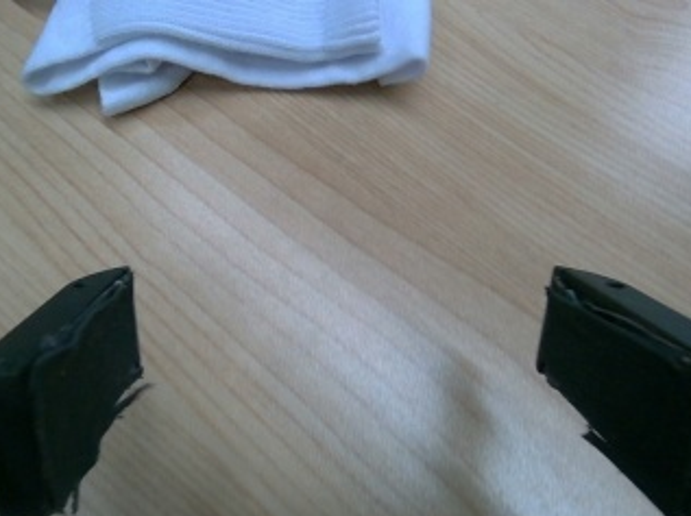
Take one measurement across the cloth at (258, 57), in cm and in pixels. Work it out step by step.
Physical span ≈ 13.5 cm
Endpoints: (29, 57), (428, 57)
Span in the image = 428 - 29 = 399 px
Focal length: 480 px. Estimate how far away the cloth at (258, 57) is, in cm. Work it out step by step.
Distance = focal length * physical span / span in the image = 480 * 13.5 / 399 = 16.2 cm
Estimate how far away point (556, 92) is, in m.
0.17
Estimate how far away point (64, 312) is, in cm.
7.4
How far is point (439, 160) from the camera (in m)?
0.16
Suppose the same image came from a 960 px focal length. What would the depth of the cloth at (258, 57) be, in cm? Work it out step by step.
Distance = focal length * physical span / span in the image = 960 * 13.5 / 399 = 32.5 cm
